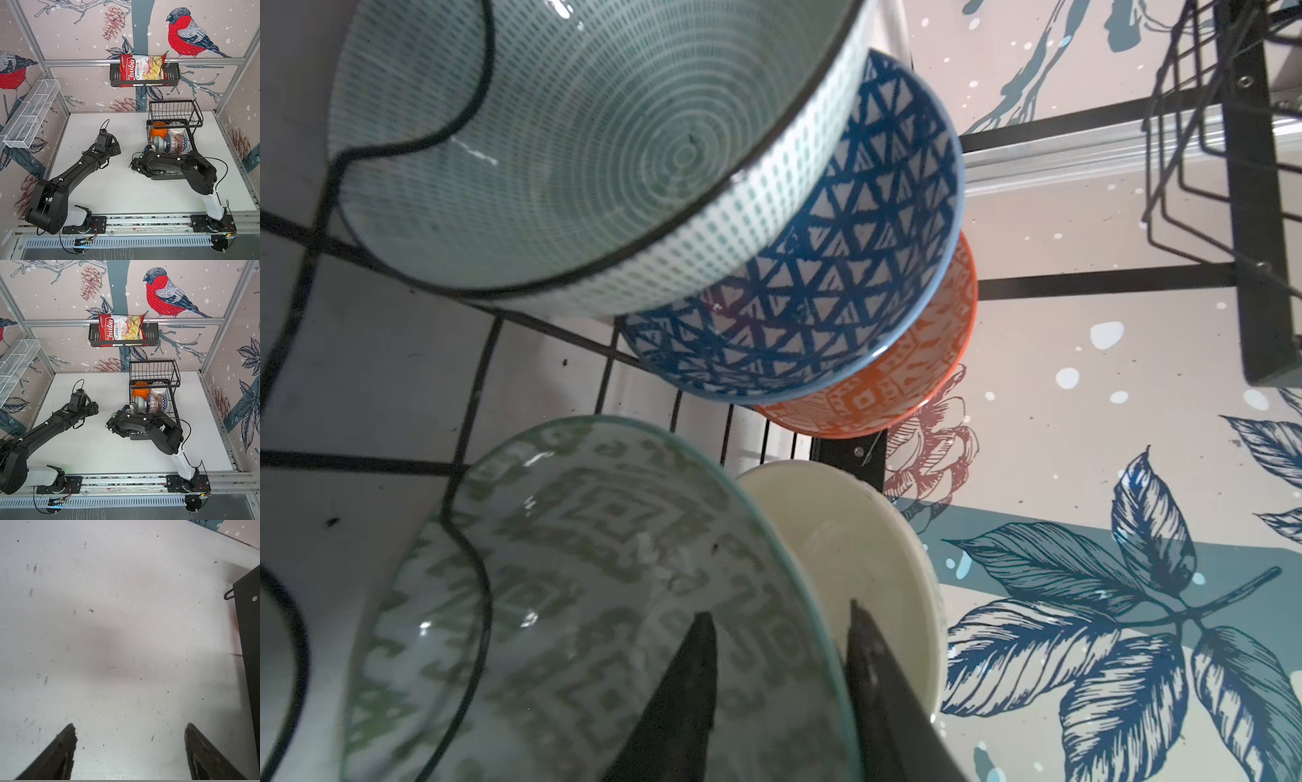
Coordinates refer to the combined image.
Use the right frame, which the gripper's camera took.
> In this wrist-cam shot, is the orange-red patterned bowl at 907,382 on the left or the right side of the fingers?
Right.
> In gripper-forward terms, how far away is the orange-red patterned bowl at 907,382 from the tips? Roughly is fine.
Approx. 4 inches.
